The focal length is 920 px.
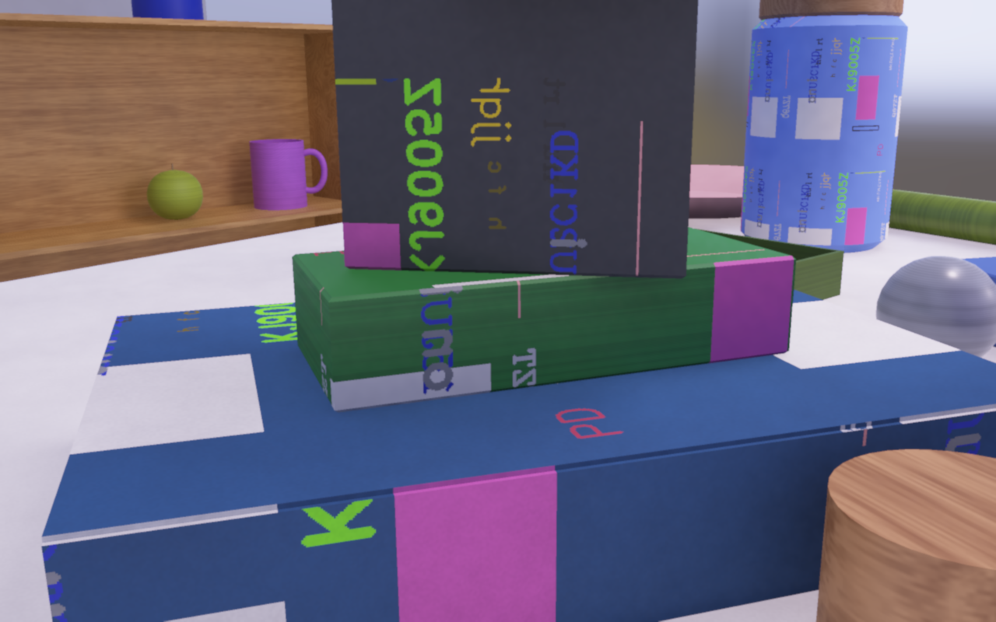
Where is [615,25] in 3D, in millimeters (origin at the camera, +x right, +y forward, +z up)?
(23, 184, 57)

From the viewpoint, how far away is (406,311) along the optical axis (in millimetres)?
187

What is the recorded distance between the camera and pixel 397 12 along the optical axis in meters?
0.191

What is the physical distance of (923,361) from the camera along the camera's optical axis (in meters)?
0.218

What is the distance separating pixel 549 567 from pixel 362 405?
51mm

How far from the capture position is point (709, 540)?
0.575ft

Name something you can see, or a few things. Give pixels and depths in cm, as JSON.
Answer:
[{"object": "ball", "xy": [942, 302], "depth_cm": 30.0}]

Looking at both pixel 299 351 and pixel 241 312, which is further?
pixel 241 312

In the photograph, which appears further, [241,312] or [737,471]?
[241,312]

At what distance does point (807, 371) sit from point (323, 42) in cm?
150.4

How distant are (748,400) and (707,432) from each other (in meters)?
0.021

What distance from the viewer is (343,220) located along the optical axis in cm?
20.4

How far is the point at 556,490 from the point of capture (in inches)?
6.40

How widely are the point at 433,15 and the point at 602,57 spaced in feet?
0.118

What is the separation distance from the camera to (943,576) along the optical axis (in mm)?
136

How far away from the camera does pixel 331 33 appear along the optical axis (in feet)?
5.149

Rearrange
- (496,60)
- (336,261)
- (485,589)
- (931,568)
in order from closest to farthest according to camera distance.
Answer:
(931,568), (485,589), (496,60), (336,261)

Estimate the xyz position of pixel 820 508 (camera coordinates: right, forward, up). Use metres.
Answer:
(0.063, 0.182, -0.039)
